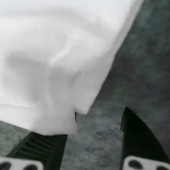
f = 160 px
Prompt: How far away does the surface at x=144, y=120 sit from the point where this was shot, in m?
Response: 0.131m

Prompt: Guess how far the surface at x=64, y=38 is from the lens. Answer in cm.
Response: 10.1cm

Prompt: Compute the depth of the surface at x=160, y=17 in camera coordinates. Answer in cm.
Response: 9.5cm

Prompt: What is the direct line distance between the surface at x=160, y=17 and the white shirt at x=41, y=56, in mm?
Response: 78mm

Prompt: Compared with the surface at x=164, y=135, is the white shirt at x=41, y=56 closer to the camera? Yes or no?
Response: Yes

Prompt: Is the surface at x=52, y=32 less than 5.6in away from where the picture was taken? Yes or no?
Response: Yes

